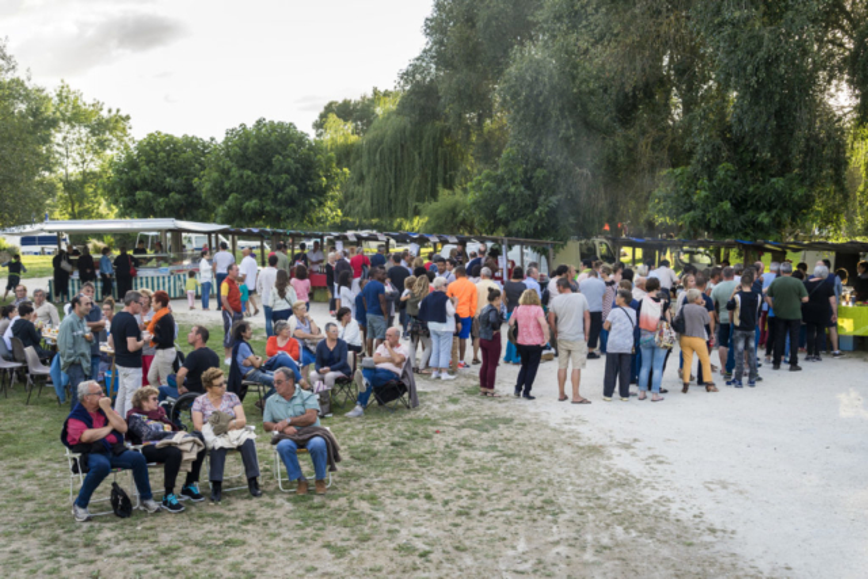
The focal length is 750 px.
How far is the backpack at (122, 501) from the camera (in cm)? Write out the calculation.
Edge pixels: (113, 481), (125, 517)
Real size ≈ 31.7 cm
Size in the image = sqrt((125 - 113)^2 + (517 - 481)^2) = 38 px
Depth = focal length * real size / size in the image = 750 * 31.7 / 38 = 625.7 cm
